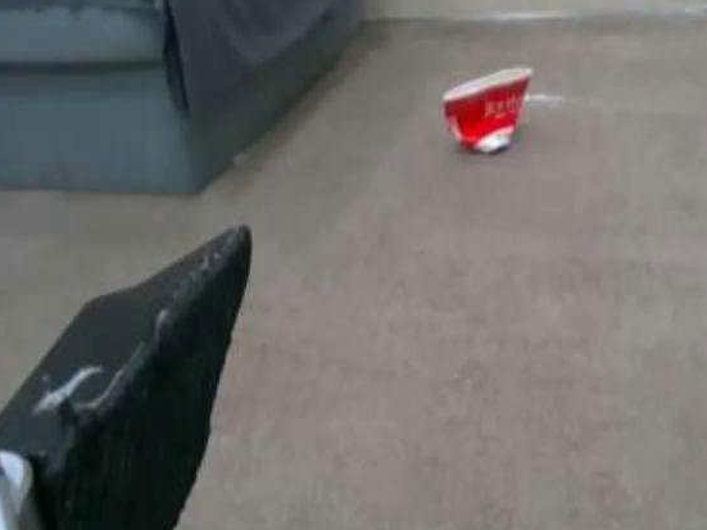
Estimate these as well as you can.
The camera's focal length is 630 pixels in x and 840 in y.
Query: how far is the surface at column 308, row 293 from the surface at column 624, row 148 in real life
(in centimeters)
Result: roughly 50.5 cm
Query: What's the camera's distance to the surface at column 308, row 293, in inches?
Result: roughly 29.6 in
